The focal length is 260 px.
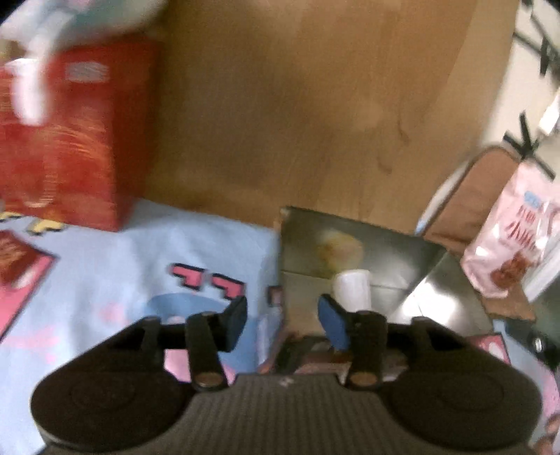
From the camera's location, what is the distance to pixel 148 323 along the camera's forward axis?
0.085 meters

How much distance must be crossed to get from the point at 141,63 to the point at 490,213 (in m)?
0.497

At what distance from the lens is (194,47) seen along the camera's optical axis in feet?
0.674

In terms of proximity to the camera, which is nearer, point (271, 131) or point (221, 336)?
point (221, 336)

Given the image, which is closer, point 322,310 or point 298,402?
point 298,402

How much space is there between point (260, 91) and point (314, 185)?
142 millimetres

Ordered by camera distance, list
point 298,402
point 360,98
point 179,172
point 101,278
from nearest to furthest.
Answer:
point 298,402 < point 101,278 < point 360,98 < point 179,172

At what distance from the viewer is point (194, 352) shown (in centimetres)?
7.1

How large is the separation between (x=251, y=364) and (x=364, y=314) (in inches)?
4.66

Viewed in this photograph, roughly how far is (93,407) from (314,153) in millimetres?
310

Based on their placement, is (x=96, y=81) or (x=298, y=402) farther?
(x=96, y=81)

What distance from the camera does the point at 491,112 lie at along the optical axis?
248 millimetres

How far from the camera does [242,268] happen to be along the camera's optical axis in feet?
0.846

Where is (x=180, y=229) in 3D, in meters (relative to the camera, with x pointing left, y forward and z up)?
(0.117, 0.269, 0.013)

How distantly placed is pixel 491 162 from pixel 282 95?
0.316m

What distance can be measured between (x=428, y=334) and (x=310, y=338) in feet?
0.213

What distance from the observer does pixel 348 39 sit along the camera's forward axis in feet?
0.661

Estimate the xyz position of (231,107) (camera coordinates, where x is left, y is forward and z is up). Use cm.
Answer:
(6.1, 25.7, 14.7)

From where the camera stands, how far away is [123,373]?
0.053 meters

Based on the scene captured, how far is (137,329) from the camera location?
0.259 ft

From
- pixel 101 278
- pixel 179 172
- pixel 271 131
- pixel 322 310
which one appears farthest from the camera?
pixel 179 172

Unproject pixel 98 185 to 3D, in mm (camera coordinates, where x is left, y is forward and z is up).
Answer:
(179, 196, 53)

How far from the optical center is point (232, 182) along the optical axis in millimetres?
320
